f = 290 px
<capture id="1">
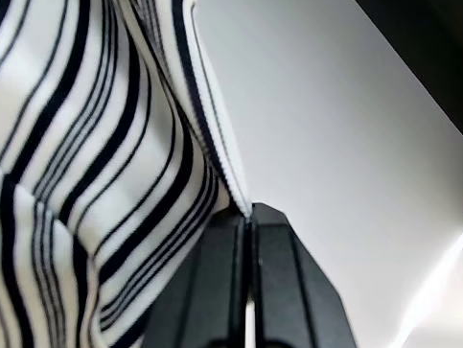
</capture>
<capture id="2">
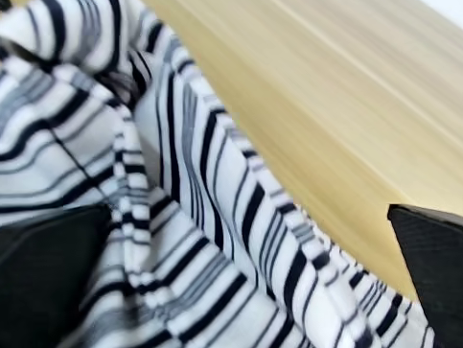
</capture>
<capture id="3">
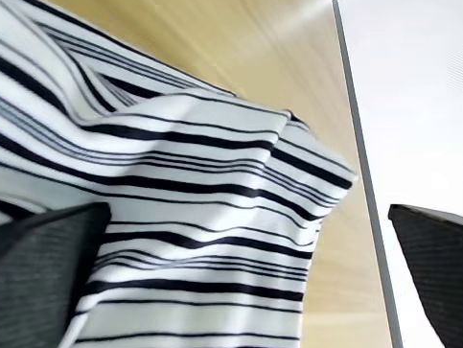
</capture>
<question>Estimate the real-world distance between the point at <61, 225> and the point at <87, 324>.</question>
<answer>About 45 mm.</answer>
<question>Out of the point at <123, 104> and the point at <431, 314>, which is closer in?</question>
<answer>The point at <431, 314>.</answer>
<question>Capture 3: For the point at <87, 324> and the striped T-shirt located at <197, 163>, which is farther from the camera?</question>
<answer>The striped T-shirt located at <197, 163>.</answer>
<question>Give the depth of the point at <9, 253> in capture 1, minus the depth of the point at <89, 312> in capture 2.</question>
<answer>52 mm.</answer>
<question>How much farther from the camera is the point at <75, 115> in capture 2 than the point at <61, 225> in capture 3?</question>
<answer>30 mm.</answer>
